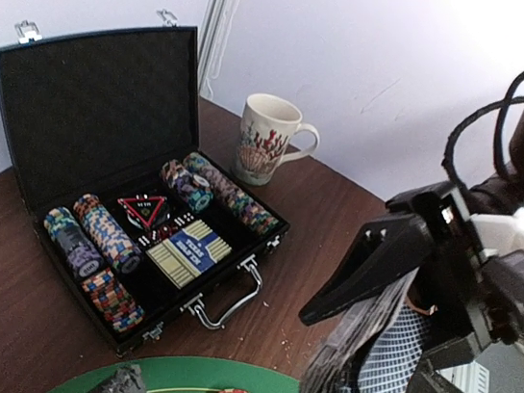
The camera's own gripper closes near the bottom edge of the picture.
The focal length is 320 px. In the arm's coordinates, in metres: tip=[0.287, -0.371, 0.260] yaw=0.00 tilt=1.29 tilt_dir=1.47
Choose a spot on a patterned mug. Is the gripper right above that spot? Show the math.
Patterned mug: pixel (271, 119)
Going straight down, the gripper lands: below the image
Gap right in the image ≈ 0.020 m
Gap up in the image ≈ 0.411 m
Image right, in the arm's axes = (cos(yaw), sin(yaw)) = (cos(0.00), sin(0.00)) = (1.000, 0.000)
Image up, in the arm's axes = (-sin(yaw), cos(yaw)) = (0.000, 1.000)
Move = gap right × image right + gap up × image up = 0.020 × (1.000, 0.000) + 0.411 × (0.000, 1.000) = (0.020, 0.411) m
Target = tip + move = (0.287, -0.371) + (0.020, 0.411) = (0.307, 0.040) m
Distance to move = √(0.020² + 0.411²) = 0.411 m
Lined up (within 0.02 m)? 0.411 ≥ 0.02, so no
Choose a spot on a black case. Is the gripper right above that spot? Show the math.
Black case: pixel (98, 107)
Going straight down, the gripper lands: below the image
Gap right in the image ≈ -0.212 m
Gap up in the image ≈ 0.330 m
Image right, in the arm's axes = (cos(yaw), sin(yaw)) = (cos(0.00), sin(0.00)) = (1.000, 0.000)
Image up, in the arm's axes = (-sin(yaw), cos(yaw)) = (0.000, 1.000)
Move = gap right × image right + gap up × image up = -0.212 × (1.000, 0.000) + 0.330 × (0.000, 1.000) = (-0.212, 0.330) m
Target = tip + move = (0.287, -0.371) + (-0.212, 0.330) = (0.075, -0.041) m
Distance to move = √((-0.212)² + 0.330²) = 0.392 m
Lined up (within 0.02 m)? 0.392 ≥ 0.02, so no
